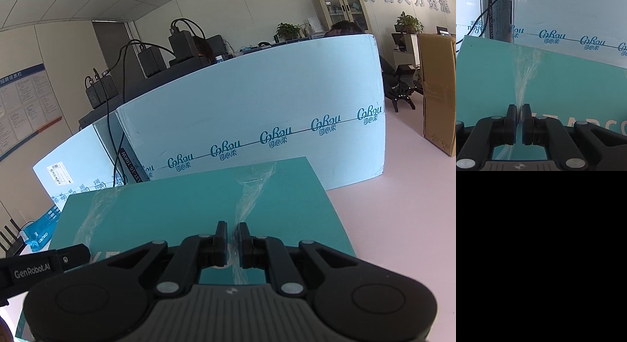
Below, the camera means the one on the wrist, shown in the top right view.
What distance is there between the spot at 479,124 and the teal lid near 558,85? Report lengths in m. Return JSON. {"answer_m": 0.117}
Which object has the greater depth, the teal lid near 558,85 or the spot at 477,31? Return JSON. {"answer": "spot at 477,31"}
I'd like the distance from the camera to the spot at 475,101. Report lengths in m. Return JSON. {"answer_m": 0.164}
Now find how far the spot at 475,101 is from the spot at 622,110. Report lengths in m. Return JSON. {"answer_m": 0.162}
